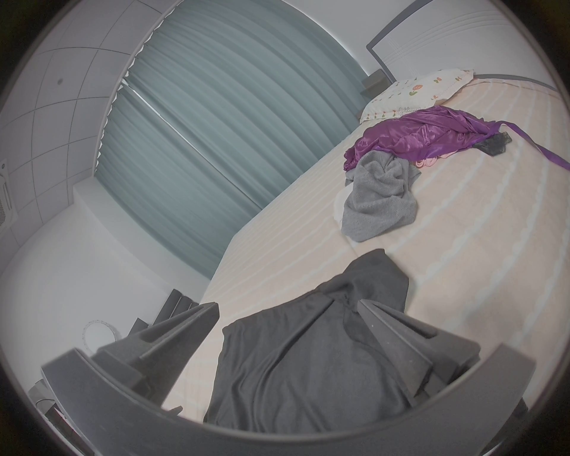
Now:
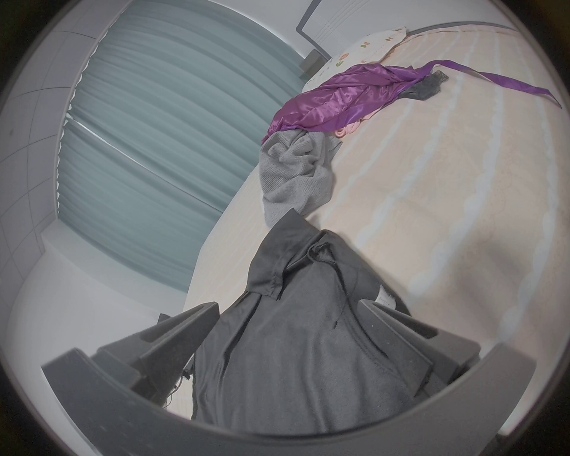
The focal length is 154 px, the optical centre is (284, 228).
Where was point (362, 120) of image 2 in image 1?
[439, 158]
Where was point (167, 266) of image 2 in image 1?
[193, 246]
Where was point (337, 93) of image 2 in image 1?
[423, 128]
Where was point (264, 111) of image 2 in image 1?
[321, 118]
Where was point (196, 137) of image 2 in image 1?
[252, 131]
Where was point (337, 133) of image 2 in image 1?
[417, 163]
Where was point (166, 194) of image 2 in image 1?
[210, 178]
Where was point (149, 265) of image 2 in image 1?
[175, 241]
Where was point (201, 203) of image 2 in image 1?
[242, 194]
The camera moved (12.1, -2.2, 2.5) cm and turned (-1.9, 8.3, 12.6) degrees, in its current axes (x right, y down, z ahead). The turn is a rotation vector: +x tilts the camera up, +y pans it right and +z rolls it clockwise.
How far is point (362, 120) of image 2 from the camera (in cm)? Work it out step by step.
Same point in image 1: (439, 158)
Lens distortion: too large to triangulate
Depth ≈ 26.7 cm
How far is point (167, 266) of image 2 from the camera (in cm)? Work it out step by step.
Same point in image 1: (193, 246)
Lens distortion: too large to triangulate
Depth ≈ 180.1 cm
